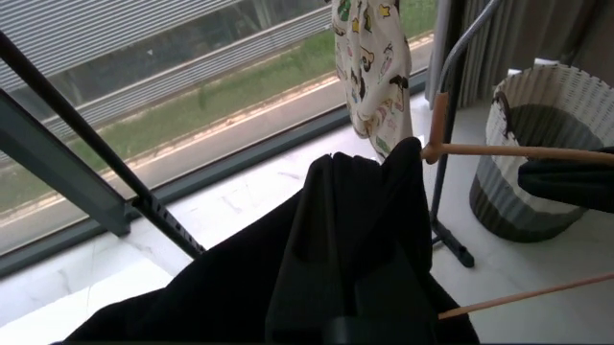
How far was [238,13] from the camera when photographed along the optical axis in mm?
1164

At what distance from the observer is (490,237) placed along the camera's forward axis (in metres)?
1.114

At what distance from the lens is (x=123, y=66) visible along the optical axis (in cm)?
113.4

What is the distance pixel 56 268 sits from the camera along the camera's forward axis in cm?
142.4

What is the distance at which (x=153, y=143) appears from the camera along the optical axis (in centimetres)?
139.7

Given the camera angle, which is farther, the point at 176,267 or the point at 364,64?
the point at 176,267

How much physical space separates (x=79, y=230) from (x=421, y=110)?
176.5cm

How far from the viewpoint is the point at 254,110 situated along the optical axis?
148.8cm

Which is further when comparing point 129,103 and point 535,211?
point 129,103

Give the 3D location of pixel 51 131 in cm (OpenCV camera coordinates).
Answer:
(-94.6, -17.4, 118.3)

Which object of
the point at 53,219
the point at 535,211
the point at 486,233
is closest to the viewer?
the point at 535,211

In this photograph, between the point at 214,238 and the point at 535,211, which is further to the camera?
the point at 214,238

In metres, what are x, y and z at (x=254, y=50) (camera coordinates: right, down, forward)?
(-0.190, -0.524, 1.285)

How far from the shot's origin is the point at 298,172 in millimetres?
1501

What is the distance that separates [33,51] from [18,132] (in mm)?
266

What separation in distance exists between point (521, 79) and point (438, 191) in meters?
0.448

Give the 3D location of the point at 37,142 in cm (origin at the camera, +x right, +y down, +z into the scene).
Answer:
(-89.5, -12.1, 106.4)

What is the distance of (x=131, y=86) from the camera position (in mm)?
1196

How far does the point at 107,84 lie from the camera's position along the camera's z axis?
1.157m

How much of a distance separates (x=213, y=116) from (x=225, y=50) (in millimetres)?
310

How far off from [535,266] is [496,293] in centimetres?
17.0

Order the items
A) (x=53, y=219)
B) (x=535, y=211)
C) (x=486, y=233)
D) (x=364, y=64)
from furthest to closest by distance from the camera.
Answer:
(x=53, y=219), (x=486, y=233), (x=535, y=211), (x=364, y=64)

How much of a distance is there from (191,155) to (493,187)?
1269 mm
